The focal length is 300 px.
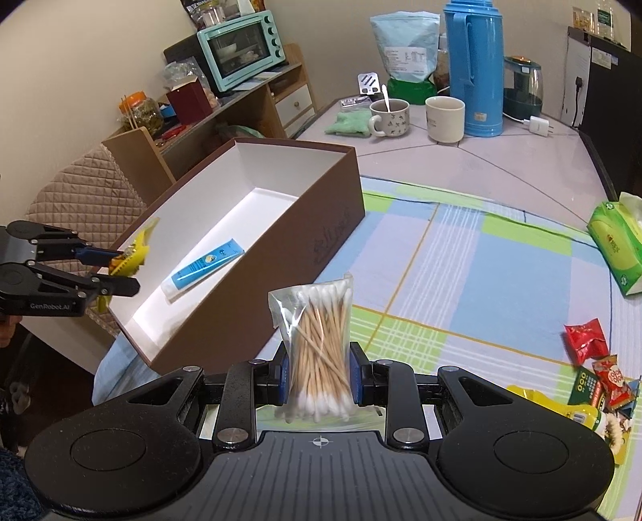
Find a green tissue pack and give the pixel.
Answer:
(616, 249)

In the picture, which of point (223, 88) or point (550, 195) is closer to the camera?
point (550, 195)

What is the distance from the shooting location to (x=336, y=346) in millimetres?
129

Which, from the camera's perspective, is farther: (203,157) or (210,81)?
(203,157)

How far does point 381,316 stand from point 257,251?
159 millimetres

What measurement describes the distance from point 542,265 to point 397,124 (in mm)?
415

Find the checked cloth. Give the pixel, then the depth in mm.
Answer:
(461, 273), 350 mm

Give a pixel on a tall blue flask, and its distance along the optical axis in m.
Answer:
[474,67], 0.432 m

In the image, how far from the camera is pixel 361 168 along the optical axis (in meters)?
0.54

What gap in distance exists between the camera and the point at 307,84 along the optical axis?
129.1cm

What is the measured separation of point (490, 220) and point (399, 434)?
0.43 m

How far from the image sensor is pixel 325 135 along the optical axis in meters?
0.67

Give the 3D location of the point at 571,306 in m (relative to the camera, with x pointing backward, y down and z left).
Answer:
(-0.278, 0.037, -0.319)

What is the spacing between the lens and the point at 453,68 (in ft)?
1.57

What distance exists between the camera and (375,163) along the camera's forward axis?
0.55 metres

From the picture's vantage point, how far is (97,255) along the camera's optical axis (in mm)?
237

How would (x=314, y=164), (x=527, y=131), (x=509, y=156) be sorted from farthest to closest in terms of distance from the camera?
(x=527, y=131) > (x=509, y=156) > (x=314, y=164)

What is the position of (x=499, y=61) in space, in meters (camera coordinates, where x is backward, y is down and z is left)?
(-0.405, -0.443, -0.368)

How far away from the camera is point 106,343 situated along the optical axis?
1129 mm

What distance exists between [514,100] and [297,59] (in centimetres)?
109.0
